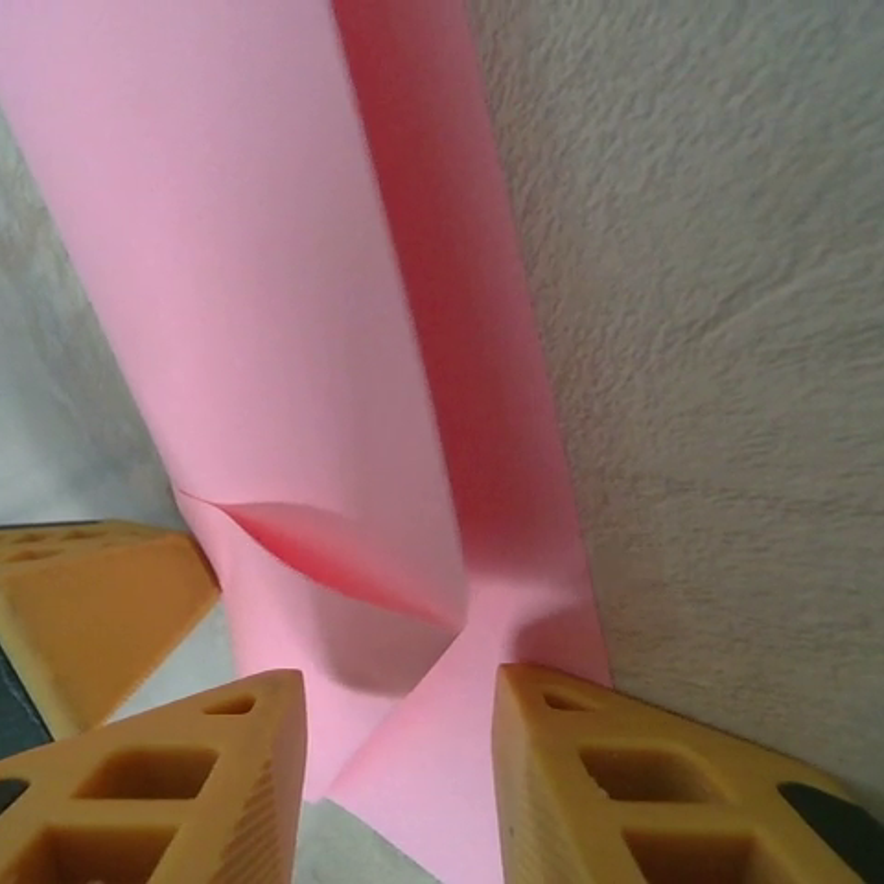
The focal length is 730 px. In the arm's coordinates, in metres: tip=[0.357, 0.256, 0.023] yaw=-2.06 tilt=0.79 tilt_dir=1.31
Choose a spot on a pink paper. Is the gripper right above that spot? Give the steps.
Pink paper: at (293, 247)
Going straight down, the gripper lands at: (456, 650)
Gap right in the image ≈ -0.026 m
Gap up in the image ≈ 0.051 m
Image right, in the arm's axes = (cos(yaw), sin(yaw)) = (cos(-2.06), sin(-2.06)) = (-0.470, -0.883)
Image up, in the arm's axes = (-sin(yaw), cos(yaw)) = (0.883, -0.470)
Move = gap right × image right + gap up × image up = -0.026 × (-0.470, -0.883) + 0.051 × (0.883, -0.470) = (0.057, -0.001) m
New position = tip + move = (0.357, 0.256) + (0.057, -0.001) = (0.414, 0.255) m
Length of the move = √(0.057² + (-0.001)²) = 0.057 m
Lined up (within 0.02 m)? 0.057 ≥ 0.02, so no
